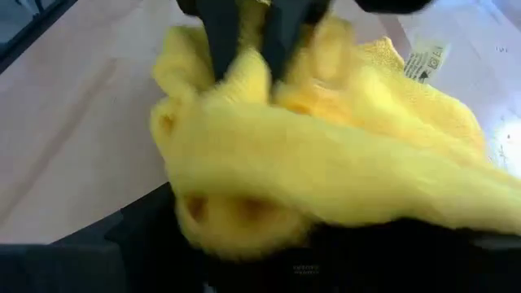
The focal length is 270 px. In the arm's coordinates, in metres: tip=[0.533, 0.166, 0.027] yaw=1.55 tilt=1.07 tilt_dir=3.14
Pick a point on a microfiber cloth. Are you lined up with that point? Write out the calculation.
Microfiber cloth: pixel (344, 147)
Where the gripper would land if lowered vertically: (284, 191)
Offset right in the picture ~ 0.013 m
Offset up in the picture ~ -0.013 m, after correcting for the viewing angle (in raw pixels, the point is above the landing spot)
Picture right, in the arm's axes = (cos(yaw), sin(yaw)) = (cos(1.55), sin(1.55)) = (0.021, 1.000)
Picture up, in the arm's axes = (-sin(yaw), cos(yaw)) = (-1.000, 0.021)
Move = offset right * picture right + offset up * picture up = 0.013 * (0.021, 1.000) + (-0.013) * (-1.000, 0.021) = (0.013, 0.013) m
Goal = tip + move = (0.533, 0.166) + (0.013, 0.013) = (0.546, 0.179) m
Length of the move = sqrt(0.013**2 + 0.013**2) = 0.018 m
Lined up (within 0.02 m)? 0.018 < 0.02, so yes
